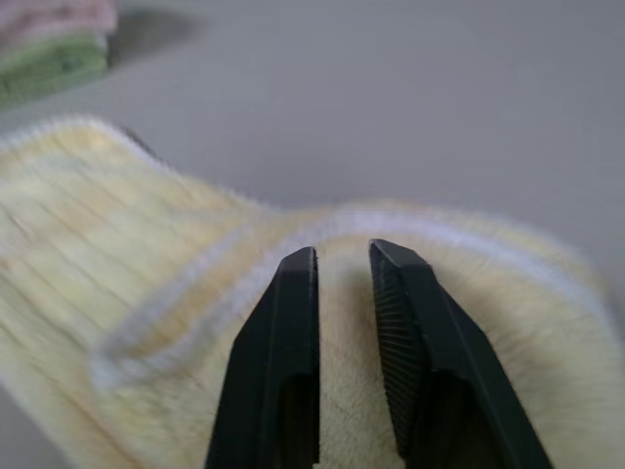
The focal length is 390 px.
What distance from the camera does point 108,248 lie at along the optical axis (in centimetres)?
18.6

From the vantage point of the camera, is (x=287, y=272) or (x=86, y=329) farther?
(x=86, y=329)

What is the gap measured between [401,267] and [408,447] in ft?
0.11

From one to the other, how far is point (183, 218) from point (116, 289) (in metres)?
0.05

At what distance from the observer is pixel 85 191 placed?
0.731ft

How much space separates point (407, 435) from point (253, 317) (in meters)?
0.03

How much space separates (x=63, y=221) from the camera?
20.5 centimetres

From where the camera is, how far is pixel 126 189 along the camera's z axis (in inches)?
8.68

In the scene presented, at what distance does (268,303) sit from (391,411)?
3.3 centimetres

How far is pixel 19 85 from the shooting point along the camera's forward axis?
320 mm

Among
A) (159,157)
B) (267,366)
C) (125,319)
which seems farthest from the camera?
(159,157)

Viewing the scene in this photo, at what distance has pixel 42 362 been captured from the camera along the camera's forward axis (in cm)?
15.1

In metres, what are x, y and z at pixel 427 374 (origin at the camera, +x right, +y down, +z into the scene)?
(0.019, 0.022, 0.060)

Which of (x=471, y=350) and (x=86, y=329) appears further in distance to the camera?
(x=86, y=329)

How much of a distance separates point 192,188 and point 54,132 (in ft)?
0.44

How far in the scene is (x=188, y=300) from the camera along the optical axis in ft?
0.50

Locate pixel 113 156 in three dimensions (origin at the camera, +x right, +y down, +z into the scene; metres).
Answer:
(-0.126, -0.049, 0.247)

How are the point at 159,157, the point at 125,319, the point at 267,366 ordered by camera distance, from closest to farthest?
the point at 267,366 → the point at 125,319 → the point at 159,157

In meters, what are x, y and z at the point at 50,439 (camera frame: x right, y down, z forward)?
(-0.086, 0.069, 0.127)

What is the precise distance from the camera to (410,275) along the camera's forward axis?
74mm

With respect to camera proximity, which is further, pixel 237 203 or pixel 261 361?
pixel 237 203

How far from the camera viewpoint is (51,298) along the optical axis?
17.1 centimetres

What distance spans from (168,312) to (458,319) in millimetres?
117
